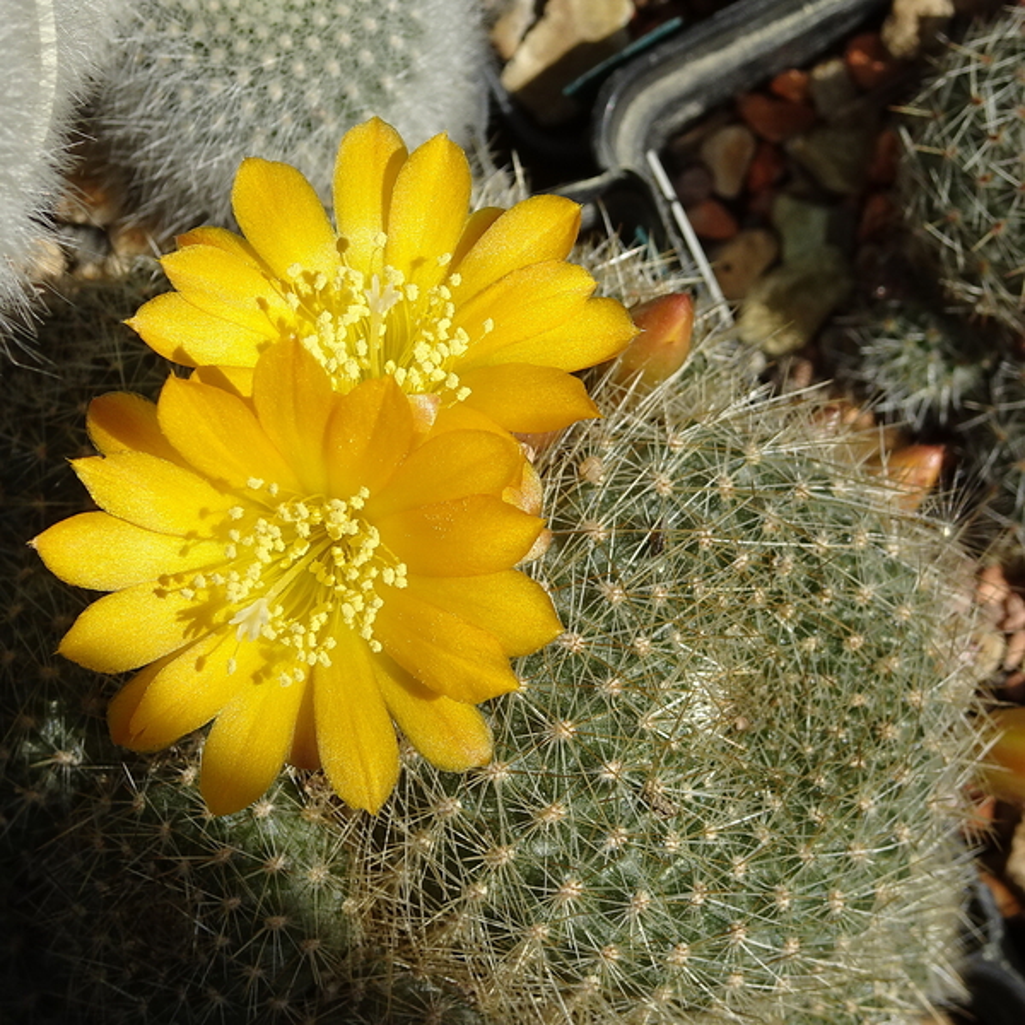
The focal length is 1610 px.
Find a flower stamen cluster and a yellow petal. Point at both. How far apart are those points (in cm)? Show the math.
Flower stamen cluster: pixel (378, 327), depth ≈ 12.1 cm
Yellow petal: pixel (118, 552), depth ≈ 11.5 cm
Gap across the image ≈ 2.5 cm
Depth gap = 12.1 − 11.5 = 0.6 cm
Total distance = √(gap across the image² + depth gap²) = √(2.5² + 0.6²) = 2.6 cm
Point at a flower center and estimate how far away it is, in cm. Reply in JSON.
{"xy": [301, 576], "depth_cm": 12.1}
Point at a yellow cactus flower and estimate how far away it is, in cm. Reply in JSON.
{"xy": [301, 578], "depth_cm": 12.1}
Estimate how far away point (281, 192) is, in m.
0.119
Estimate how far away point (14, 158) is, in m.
0.134
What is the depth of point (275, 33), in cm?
15.2
